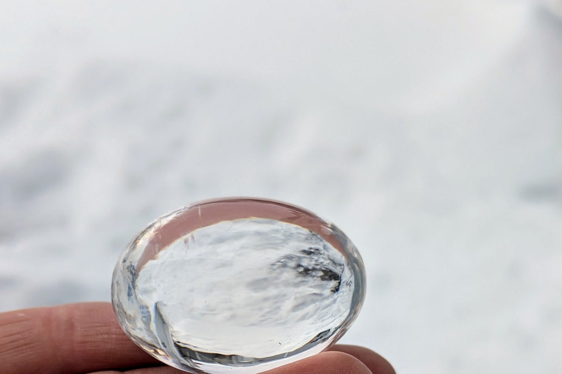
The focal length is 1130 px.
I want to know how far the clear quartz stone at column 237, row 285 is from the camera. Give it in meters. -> 0.222 m
